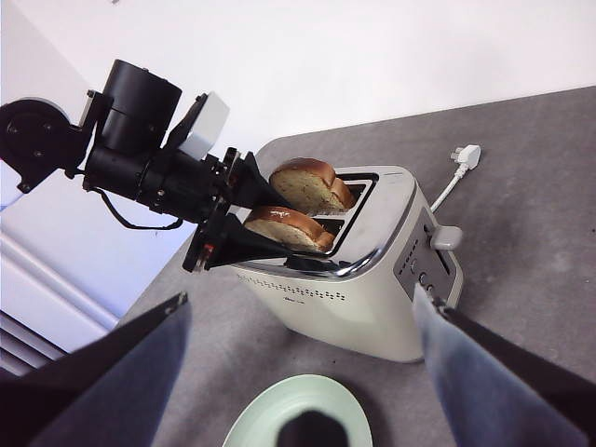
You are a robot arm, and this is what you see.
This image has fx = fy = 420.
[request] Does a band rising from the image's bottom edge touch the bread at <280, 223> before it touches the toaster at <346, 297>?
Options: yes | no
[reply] no
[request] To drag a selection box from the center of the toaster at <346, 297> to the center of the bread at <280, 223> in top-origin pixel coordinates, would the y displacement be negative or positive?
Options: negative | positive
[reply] negative
